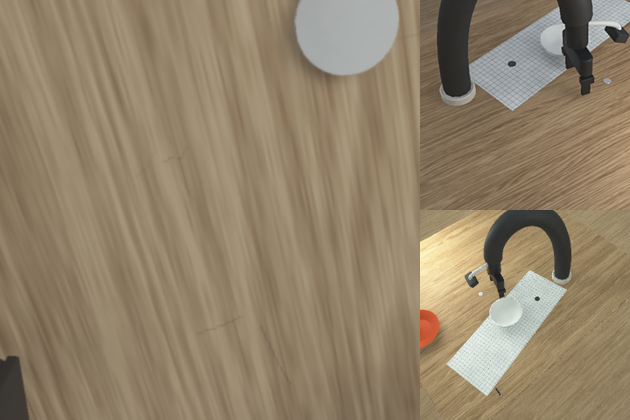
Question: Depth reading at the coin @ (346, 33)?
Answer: 12.0 cm.

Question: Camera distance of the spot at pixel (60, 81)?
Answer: 12.9 cm.

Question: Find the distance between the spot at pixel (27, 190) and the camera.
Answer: 13.8 cm.

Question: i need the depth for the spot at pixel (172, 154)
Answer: 13.3 cm.

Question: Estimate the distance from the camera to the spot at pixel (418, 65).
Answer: 12.3 cm.

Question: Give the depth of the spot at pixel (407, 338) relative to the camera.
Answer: 14.7 cm.

